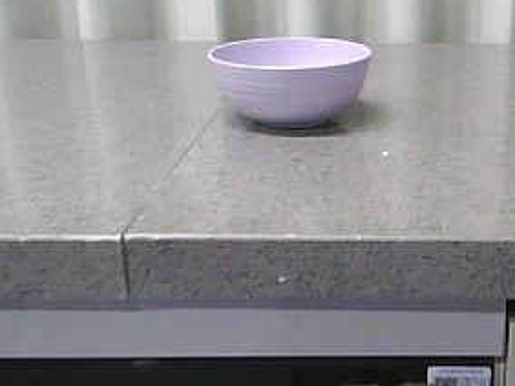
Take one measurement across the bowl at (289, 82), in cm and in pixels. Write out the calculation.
True size ≈ 11.1 cm
Edges: (220, 82), (362, 82)
Size in pixels = 362 - 220 = 142 px
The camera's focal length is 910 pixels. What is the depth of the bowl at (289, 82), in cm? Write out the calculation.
Distance from the camera = focal length · true size / size in pixels = 910 · 11.1 / 142 = 71.1 cm
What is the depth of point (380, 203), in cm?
57.3
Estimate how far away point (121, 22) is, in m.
1.135
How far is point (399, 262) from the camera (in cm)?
52.4
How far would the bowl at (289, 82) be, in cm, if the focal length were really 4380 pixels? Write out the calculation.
Distance from the camera = focal length · true size / size in pixels = 4380 · 11.1 / 142 = 342.4 cm
